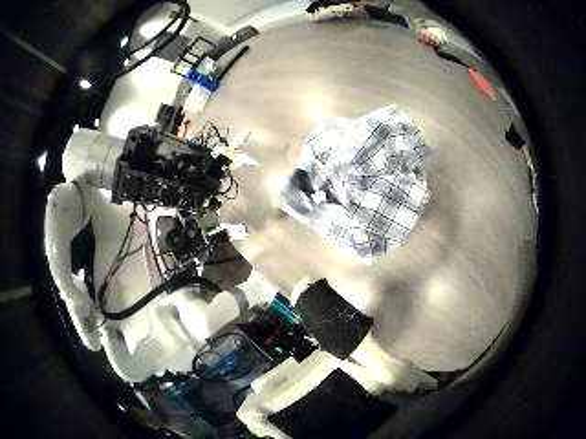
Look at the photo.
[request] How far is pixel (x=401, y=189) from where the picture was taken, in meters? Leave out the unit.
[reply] 0.196
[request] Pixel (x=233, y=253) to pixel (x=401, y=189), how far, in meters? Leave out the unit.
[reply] 1.792
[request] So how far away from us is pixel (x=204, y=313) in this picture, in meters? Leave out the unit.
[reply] 0.284
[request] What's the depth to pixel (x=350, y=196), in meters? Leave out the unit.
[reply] 0.255
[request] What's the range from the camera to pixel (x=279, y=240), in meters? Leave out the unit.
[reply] 0.370
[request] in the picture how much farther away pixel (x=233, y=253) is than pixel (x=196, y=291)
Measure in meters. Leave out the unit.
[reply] 1.316
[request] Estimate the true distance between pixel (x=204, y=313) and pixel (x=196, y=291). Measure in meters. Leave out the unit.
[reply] 0.085
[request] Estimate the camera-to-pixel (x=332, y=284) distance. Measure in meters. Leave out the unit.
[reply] 0.297
